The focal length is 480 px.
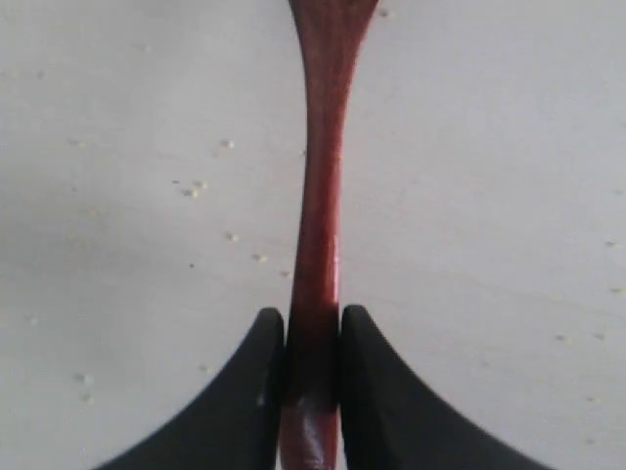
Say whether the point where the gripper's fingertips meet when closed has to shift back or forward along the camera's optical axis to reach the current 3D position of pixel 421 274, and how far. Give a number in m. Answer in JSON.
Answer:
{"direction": "forward", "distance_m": 0.023}

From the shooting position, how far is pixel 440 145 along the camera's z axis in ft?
0.438

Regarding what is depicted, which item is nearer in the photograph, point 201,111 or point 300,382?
point 300,382

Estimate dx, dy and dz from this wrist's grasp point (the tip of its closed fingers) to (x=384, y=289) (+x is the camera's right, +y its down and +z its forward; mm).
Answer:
(23, -10, 24)

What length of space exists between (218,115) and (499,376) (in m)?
0.118

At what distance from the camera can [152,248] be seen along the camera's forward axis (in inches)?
5.39

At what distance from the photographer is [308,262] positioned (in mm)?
106

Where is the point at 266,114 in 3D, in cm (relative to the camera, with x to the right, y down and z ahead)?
(-1.2, -2.7, 12.9)

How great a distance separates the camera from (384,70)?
12.7cm

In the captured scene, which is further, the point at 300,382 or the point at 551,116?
the point at 551,116

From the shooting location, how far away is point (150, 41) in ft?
0.402

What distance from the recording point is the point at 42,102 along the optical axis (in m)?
0.125

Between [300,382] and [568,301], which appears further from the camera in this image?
[568,301]

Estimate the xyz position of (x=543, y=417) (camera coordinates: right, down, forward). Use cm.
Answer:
(7.6, 6.7, 16.0)

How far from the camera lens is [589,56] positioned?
0.424 ft

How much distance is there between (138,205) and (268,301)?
0.151ft

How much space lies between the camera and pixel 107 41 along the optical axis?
0.400ft

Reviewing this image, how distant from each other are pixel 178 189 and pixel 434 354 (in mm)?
92

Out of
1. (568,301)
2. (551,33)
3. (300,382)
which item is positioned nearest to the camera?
(300,382)

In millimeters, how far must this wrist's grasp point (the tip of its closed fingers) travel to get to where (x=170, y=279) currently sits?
46

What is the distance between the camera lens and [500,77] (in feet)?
0.425

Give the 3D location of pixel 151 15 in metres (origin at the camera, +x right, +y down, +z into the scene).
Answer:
(-0.040, -0.050, 0.121)

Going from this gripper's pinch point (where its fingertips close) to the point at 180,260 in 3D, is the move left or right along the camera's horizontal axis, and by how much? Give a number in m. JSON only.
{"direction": "left", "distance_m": 0.037}

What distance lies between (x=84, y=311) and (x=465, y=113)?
0.121 m

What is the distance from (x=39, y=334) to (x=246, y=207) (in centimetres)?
7.2

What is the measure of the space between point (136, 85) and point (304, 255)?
0.064m

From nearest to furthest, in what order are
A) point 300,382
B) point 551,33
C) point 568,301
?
1. point 300,382
2. point 551,33
3. point 568,301
